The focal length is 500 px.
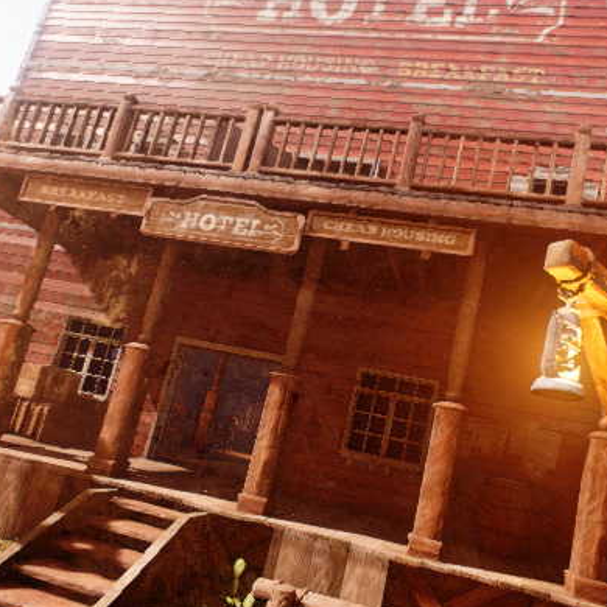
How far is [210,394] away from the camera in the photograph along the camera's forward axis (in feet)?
42.1

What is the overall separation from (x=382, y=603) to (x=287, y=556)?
1112 mm

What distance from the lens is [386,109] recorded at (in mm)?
10103

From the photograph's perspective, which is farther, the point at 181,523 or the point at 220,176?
the point at 220,176

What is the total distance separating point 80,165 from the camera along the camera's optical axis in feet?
23.5

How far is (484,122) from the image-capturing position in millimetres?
9457

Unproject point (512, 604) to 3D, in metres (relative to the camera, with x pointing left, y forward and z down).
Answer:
(-2.15, 4.56, 3.09)

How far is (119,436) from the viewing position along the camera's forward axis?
6263mm

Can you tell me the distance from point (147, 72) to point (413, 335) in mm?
8419

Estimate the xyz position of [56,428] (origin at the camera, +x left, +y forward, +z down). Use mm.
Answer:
(4065, 8595, 2153)

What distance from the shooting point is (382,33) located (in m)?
10.7

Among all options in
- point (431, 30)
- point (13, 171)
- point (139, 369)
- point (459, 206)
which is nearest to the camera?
point (459, 206)

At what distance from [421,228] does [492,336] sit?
341 centimetres

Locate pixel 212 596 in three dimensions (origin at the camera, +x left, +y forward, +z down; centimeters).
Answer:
(99, 524, 324)

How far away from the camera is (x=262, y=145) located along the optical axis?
6634 mm

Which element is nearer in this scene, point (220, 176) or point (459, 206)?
point (459, 206)

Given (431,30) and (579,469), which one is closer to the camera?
(579,469)

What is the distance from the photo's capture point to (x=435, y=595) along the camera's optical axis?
4.65m

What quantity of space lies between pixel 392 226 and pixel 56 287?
25.9 feet

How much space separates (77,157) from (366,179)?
152 inches

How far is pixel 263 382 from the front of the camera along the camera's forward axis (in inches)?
854

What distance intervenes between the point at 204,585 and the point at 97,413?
5.10 meters

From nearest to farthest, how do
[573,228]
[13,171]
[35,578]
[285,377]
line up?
[35,578] < [573,228] < [285,377] < [13,171]
